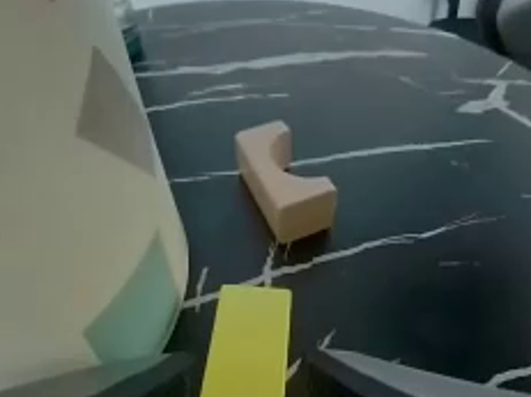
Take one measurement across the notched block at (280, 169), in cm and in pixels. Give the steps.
Physical size ≈ 6.5 cm
Endpoints: (256, 127), (316, 233)
Apparent size = √((316 − 256)² + (233 − 127)²) = 122 px
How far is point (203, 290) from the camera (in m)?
0.155
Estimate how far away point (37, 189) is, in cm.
6.5
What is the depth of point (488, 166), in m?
0.204
